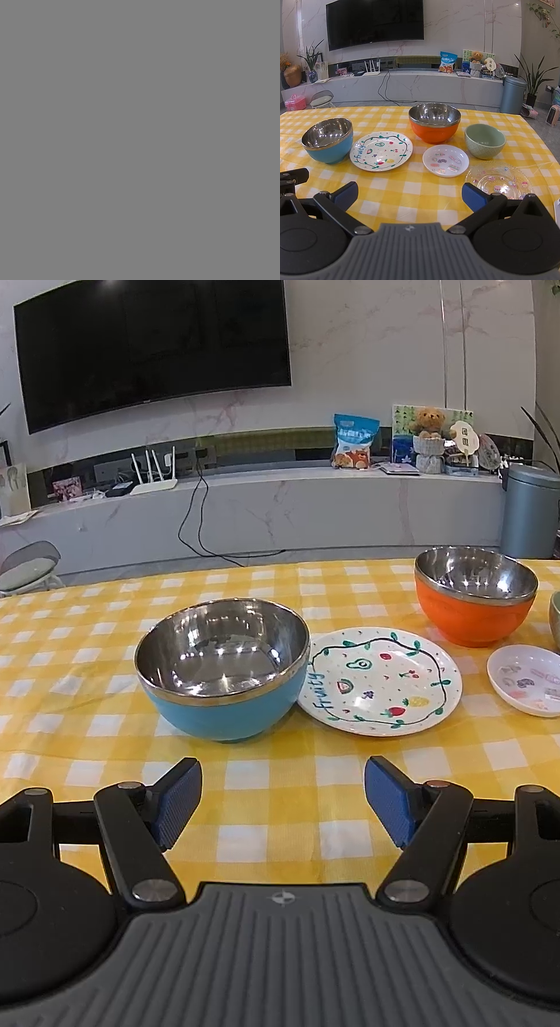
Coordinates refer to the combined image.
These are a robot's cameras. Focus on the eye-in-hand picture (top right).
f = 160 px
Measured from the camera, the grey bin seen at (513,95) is 4.5ft away.
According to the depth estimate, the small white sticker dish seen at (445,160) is 1.1ft from the camera.
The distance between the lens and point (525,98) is 5.4ft.
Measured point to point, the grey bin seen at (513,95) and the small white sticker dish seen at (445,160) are 4.8ft apart.
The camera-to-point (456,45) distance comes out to 5.2ft.
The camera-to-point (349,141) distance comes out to 1.1ft.
